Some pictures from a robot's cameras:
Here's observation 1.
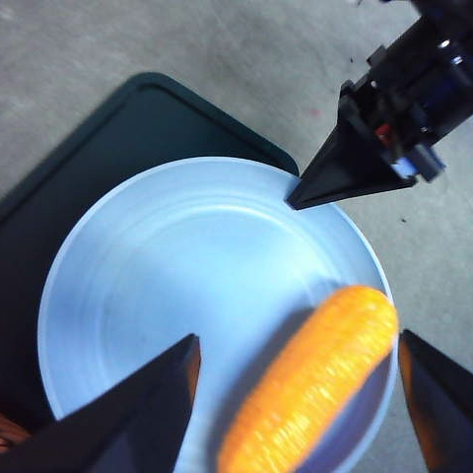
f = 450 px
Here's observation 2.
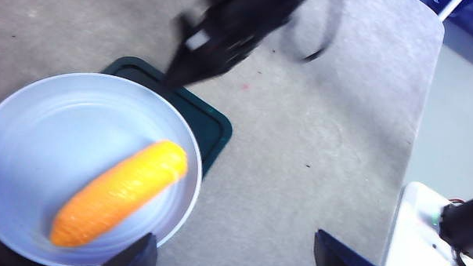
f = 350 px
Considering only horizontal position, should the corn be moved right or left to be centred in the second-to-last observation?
Left.
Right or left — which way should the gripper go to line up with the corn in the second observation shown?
Left.
